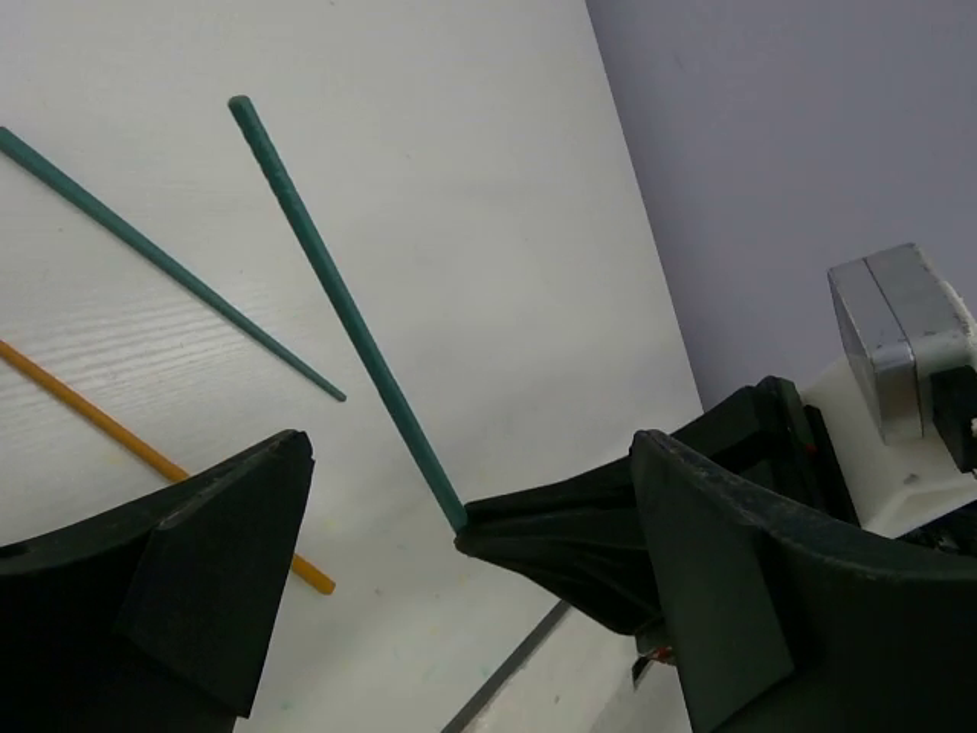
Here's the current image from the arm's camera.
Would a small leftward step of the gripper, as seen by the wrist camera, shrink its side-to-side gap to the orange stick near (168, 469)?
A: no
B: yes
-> B
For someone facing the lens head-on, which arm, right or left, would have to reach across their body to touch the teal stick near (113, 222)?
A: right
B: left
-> B
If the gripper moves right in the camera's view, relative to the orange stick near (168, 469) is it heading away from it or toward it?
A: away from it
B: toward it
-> A
